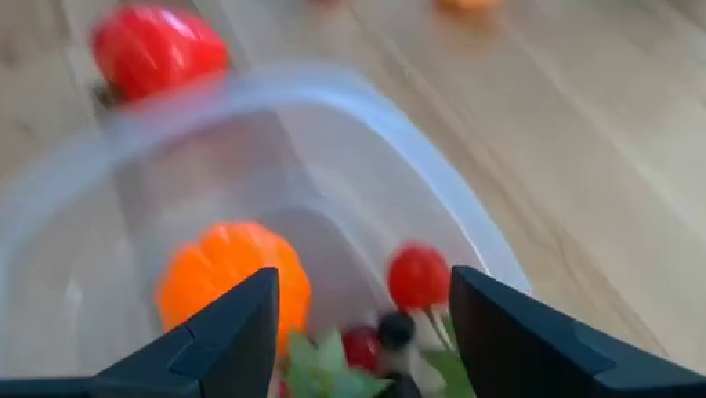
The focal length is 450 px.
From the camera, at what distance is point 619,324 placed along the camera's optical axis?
7.05 inches

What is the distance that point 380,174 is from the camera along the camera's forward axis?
211 mm

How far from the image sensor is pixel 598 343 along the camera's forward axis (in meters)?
0.07

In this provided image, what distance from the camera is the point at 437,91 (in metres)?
0.24

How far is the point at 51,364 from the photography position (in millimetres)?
170

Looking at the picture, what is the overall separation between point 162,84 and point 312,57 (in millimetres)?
88

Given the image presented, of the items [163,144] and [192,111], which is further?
[163,144]

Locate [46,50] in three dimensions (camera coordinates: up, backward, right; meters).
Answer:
(0.088, -0.257, -0.182)

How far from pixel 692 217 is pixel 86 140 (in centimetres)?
28.7

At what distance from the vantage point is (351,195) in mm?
203

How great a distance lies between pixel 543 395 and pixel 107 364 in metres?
0.17

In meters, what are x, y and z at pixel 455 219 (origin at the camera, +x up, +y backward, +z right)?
(-0.009, -0.201, 0.045)

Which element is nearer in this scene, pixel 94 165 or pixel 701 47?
pixel 94 165

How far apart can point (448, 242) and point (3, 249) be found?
200 millimetres

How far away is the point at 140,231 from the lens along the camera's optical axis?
0.20 metres

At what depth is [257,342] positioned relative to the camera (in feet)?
0.27

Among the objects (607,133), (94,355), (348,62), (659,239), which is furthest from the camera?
(348,62)

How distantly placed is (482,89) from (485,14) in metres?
0.06

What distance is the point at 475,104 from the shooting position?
0.23m

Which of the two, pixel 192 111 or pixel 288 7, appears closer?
pixel 192 111

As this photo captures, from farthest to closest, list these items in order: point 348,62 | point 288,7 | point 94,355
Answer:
point 288,7 → point 348,62 → point 94,355

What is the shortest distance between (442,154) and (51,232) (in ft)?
0.61

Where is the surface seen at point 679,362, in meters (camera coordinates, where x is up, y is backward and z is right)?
(-0.061, -0.172, 0.122)
